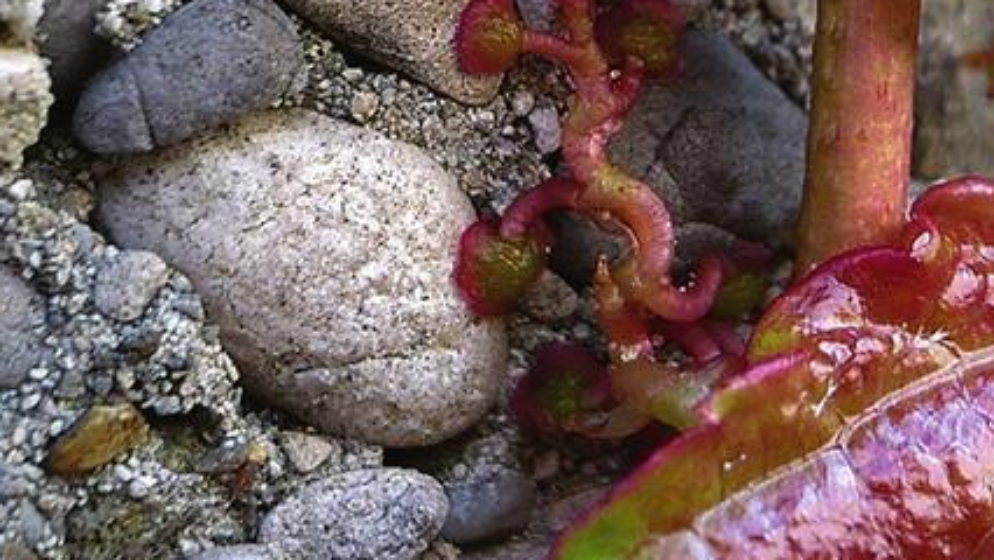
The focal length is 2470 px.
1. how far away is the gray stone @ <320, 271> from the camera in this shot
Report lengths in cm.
Roughly 11.7 cm from the viewpoint.
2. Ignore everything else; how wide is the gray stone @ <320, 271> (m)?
It's about 0.013 m across.
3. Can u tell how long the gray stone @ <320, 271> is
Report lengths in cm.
Probably 1.9 cm.
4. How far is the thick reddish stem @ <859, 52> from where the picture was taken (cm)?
About 11.9 cm.
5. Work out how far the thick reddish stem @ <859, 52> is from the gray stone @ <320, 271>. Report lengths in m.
Roughly 0.028 m.
